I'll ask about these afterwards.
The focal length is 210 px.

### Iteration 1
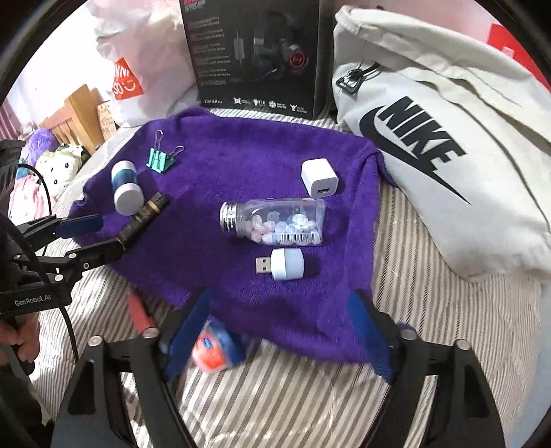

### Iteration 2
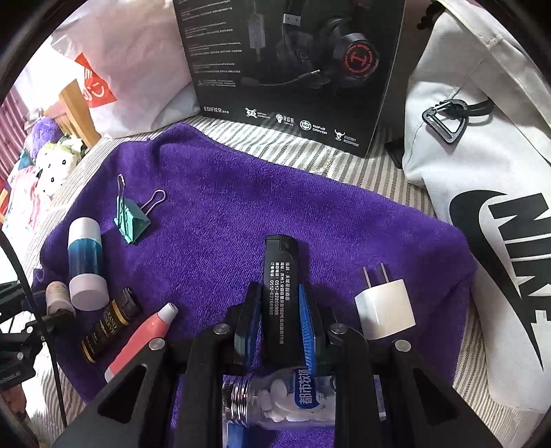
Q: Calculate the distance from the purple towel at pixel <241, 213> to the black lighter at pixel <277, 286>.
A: 6.2 centimeters.
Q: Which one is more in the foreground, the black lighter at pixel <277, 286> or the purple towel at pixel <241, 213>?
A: The black lighter.
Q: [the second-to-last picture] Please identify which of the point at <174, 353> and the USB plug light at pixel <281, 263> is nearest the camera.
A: The point at <174, 353>.
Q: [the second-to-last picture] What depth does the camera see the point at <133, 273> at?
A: 15.8 centimeters.
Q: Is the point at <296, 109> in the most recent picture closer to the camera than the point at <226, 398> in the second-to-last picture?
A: No.
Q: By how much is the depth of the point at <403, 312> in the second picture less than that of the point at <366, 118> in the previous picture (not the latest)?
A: 10.1 centimeters.
